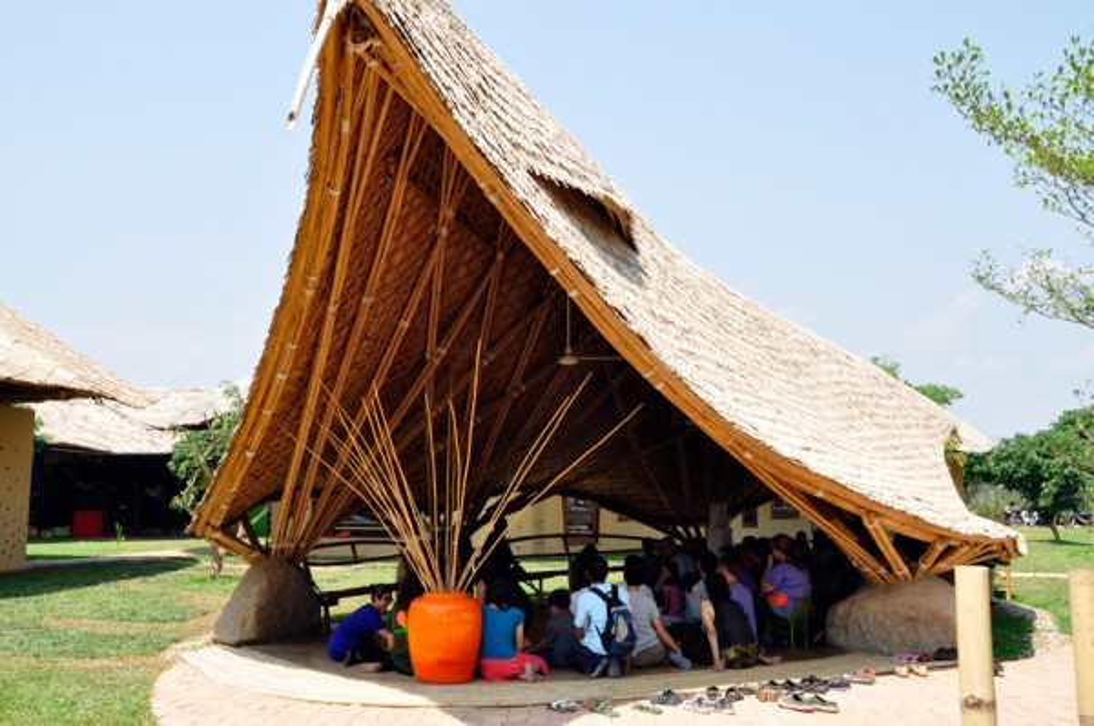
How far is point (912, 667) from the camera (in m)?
6.375
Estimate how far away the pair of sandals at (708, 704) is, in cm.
540.2
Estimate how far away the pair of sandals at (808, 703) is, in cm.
536.5
